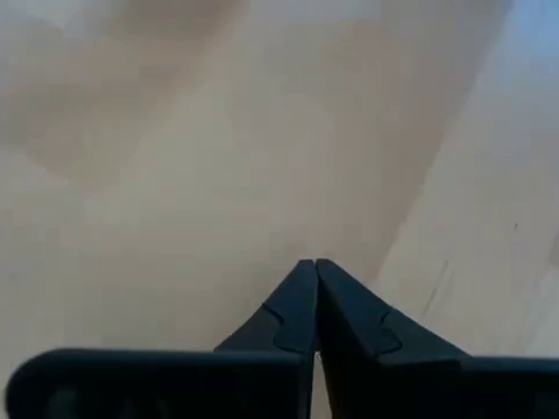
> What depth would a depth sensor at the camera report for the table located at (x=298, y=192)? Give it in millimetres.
The depth is 129 millimeters.
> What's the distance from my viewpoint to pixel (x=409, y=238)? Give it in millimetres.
I'd estimate 126 millimeters.
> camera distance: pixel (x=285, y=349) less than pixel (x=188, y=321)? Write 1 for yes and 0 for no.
1
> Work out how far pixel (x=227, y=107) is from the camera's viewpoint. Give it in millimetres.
Roughly 137 millimeters.
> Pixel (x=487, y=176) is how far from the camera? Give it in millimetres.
135 millimeters, roughly.
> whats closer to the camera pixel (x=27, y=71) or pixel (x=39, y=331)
Pixel (x=39, y=331), I think.
